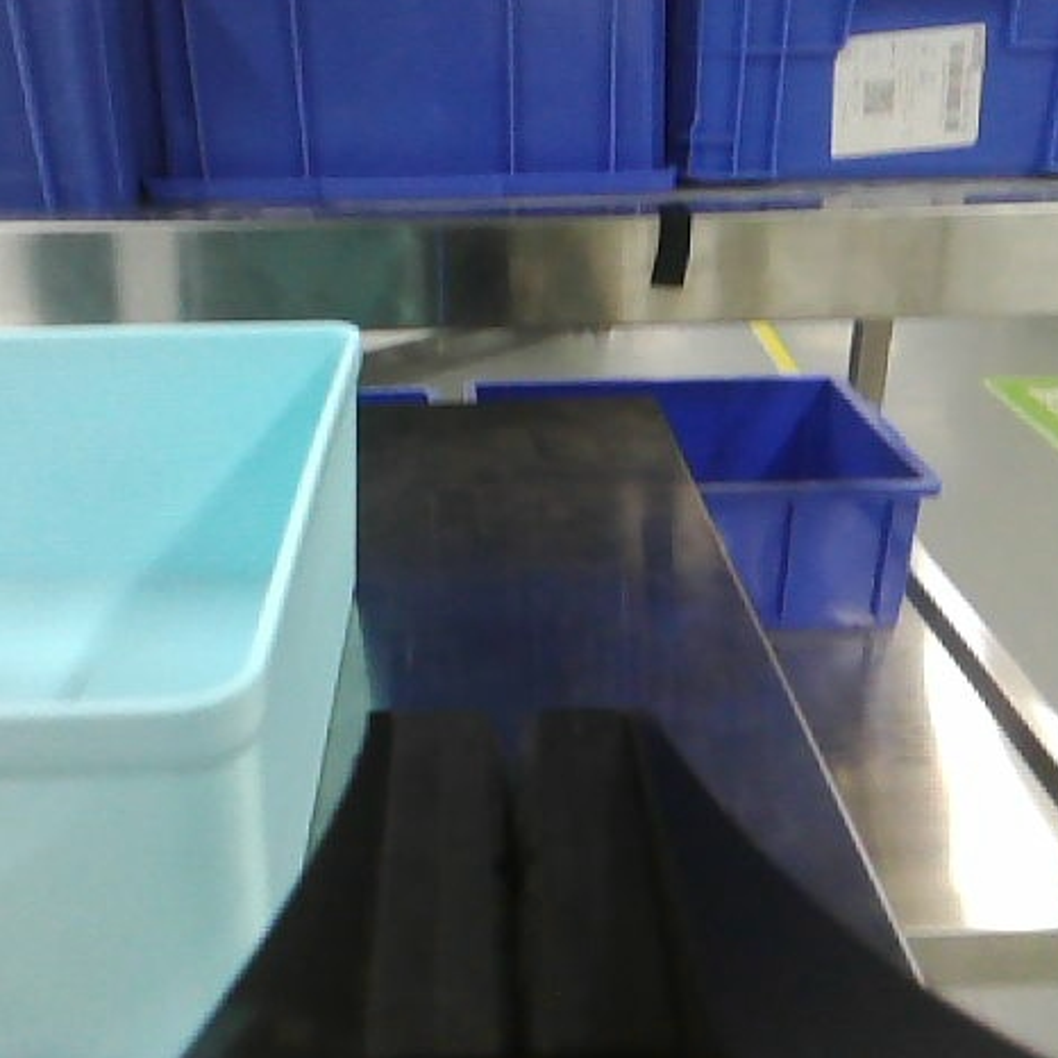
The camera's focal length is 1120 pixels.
Suppose a robot must pull the white label at (907, 87), not push it, so it ends up further off-centre in the image. Which side of the white label at (907, 87) should the gripper hold, left or right?
right

If a printed copy of the photo were rotated by 180 degrees twice, where would the royal-blue crate at (791, 78) be, right or left?
right

